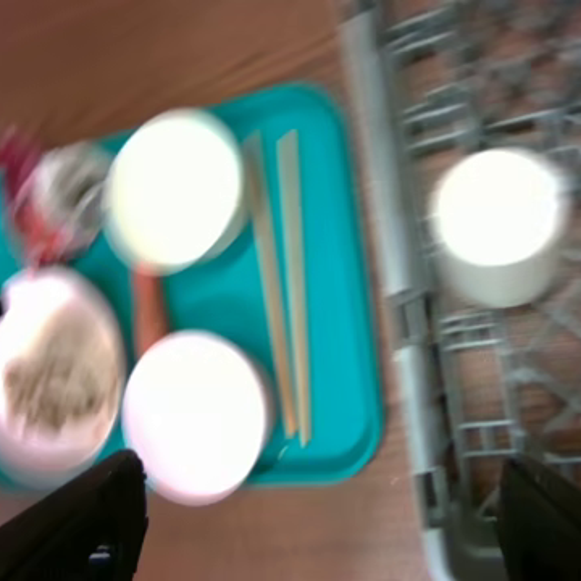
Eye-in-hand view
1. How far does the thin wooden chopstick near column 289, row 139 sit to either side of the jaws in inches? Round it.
left 1 in
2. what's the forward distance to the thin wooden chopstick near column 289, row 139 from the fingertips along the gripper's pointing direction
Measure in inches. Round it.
approx. 14 in
